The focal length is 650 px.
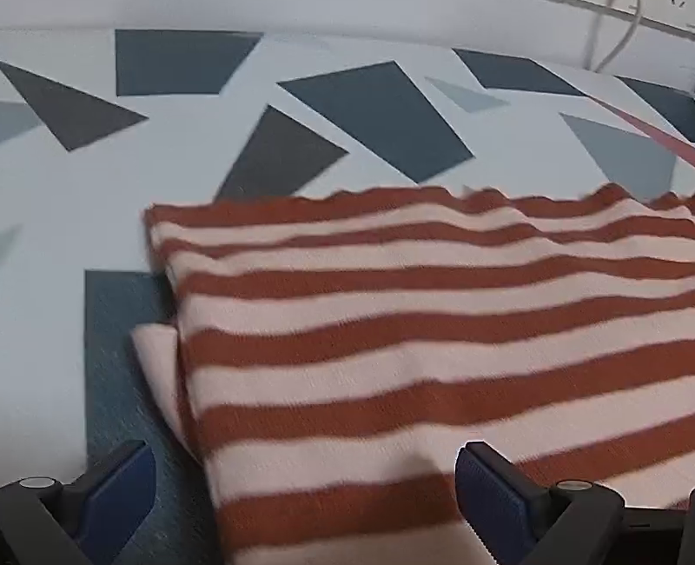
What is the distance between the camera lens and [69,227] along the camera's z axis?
0.864ft

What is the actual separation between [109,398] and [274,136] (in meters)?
0.20

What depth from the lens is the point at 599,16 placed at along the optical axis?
54.6 cm

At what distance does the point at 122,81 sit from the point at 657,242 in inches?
12.88

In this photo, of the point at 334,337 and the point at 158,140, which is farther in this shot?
the point at 158,140

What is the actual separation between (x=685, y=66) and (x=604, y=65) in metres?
0.13

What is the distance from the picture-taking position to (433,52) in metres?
0.51

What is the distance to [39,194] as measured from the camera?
0.28 meters

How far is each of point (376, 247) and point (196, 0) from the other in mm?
294

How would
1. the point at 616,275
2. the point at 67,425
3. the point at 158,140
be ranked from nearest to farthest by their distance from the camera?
1. the point at 67,425
2. the point at 616,275
3. the point at 158,140

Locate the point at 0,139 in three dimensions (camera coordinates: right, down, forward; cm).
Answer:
(-18.4, -7.8, 30.4)

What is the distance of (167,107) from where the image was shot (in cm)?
35.5

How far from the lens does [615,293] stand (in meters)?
0.27

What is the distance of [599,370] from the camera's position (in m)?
0.22

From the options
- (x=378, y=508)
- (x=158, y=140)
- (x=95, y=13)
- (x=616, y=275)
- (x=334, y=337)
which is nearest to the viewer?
(x=378, y=508)

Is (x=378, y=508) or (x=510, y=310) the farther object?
(x=510, y=310)

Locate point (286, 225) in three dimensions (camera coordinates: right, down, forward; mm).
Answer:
(-26, -25, 278)

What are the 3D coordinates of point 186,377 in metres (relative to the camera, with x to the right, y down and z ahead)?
(-0.052, 0.031, 0.202)

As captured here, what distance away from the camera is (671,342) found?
0.800ft

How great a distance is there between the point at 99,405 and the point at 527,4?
495 mm

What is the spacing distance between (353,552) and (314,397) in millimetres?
53

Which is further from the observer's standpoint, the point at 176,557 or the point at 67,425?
the point at 67,425

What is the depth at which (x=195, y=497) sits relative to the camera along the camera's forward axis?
0.600ft
